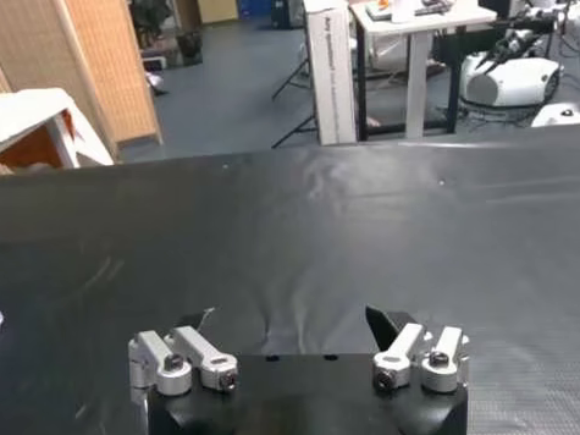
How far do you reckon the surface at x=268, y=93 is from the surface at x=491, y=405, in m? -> about 3.419 m
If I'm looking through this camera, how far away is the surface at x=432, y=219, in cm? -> about 41.8 cm
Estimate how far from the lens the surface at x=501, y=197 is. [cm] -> about 43.7 cm
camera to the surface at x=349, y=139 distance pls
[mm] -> about 1322 mm
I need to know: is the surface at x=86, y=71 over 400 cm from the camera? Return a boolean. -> false
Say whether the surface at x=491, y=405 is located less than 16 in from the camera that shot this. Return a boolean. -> true
